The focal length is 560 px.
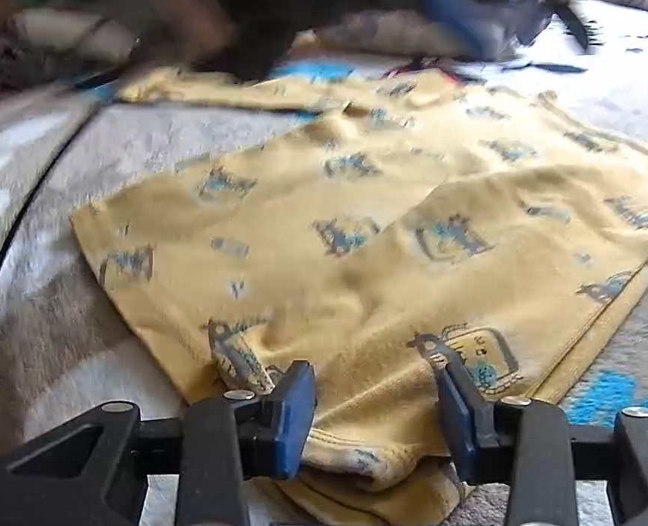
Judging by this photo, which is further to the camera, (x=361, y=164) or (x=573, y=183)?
(x=361, y=164)

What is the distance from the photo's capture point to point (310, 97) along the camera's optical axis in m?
0.426

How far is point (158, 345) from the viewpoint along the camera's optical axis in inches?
7.83

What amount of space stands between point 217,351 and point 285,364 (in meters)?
0.025

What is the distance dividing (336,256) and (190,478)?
0.165 meters

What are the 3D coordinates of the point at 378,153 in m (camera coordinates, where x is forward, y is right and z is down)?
(0.322, 0.032, -0.064)

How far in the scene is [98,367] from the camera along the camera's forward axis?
0.649 ft

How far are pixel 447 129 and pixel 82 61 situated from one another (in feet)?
1.538

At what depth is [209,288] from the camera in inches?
8.82

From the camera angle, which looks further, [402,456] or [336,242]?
[336,242]

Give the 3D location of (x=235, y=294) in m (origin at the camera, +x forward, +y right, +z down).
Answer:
(0.218, -0.034, 0.013)

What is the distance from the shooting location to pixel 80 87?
0.544 m

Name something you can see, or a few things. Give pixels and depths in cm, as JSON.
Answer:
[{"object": "yellow shirt", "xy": [384, 231], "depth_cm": 24.5}]

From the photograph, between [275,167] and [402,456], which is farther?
[275,167]

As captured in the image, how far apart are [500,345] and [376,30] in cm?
48.0

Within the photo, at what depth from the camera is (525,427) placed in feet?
0.290

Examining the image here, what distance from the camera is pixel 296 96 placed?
432mm

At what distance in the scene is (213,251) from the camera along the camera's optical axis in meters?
0.247
